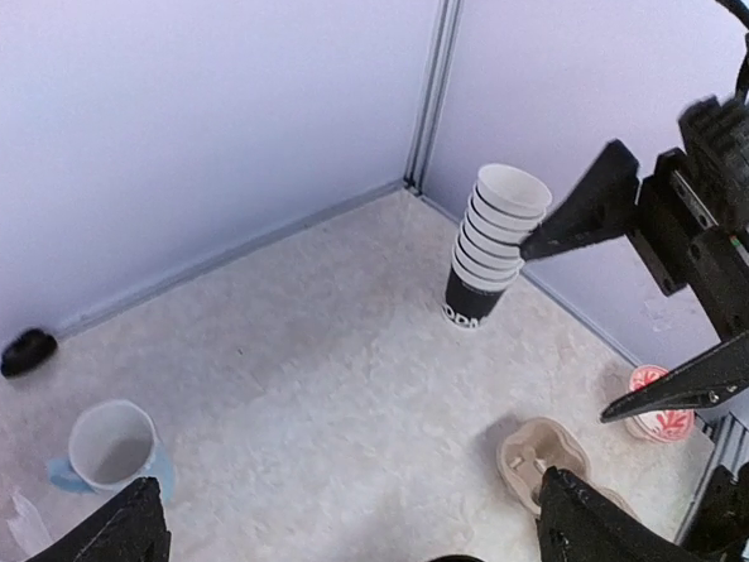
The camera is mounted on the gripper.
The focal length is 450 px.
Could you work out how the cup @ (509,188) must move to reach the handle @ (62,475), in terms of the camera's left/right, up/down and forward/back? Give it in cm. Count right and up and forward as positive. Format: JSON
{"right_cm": -42.7, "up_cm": -27.1, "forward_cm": -16.2}
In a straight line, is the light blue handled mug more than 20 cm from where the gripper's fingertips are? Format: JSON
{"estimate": true}
